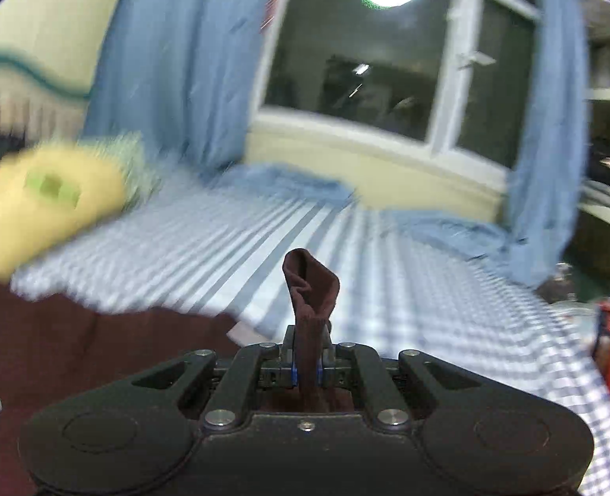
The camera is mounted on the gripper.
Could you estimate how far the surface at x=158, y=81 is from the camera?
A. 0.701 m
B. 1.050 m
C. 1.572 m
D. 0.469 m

B

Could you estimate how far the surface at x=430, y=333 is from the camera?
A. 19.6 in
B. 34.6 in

A

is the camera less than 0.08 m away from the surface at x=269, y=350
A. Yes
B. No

B

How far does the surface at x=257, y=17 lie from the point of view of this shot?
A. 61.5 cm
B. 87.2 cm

B

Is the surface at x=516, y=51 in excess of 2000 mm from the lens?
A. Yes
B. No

B

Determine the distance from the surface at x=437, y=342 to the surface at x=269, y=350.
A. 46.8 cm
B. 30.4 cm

A

